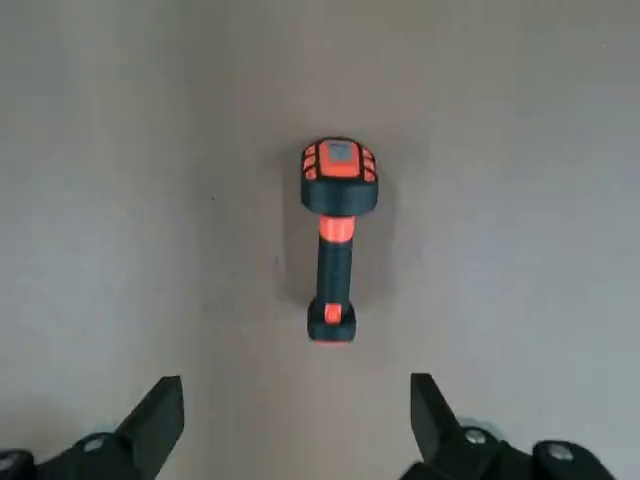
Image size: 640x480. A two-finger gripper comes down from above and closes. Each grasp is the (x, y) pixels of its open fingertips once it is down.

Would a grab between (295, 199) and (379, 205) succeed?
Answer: Yes

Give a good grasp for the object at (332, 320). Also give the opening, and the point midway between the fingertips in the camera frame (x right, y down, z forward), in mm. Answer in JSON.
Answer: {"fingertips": [[308, 240], [361, 240]], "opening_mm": 51, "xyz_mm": [13, -1, 372]}

